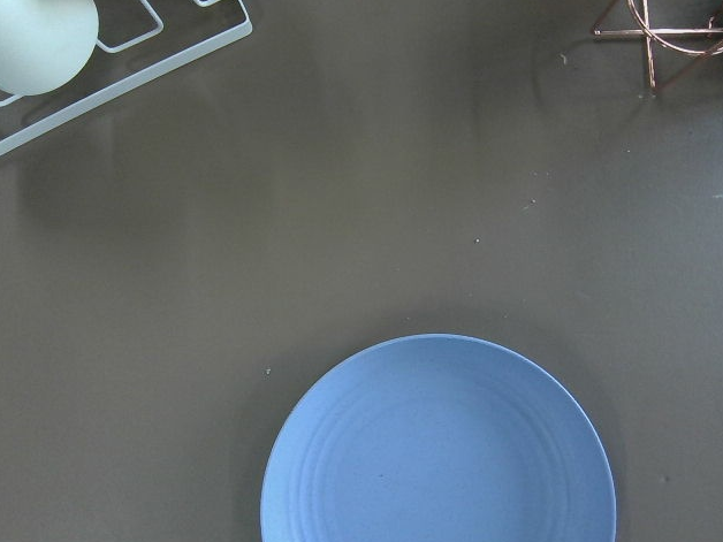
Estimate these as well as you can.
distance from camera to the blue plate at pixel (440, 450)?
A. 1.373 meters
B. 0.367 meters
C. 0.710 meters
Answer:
B
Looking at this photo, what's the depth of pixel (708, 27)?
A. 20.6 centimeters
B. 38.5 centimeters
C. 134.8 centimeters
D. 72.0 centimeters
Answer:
B
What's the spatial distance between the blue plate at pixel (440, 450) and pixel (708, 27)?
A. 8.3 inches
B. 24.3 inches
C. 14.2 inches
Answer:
C
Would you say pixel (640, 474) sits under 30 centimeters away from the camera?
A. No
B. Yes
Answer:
A
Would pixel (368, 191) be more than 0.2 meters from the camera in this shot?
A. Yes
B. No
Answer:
A
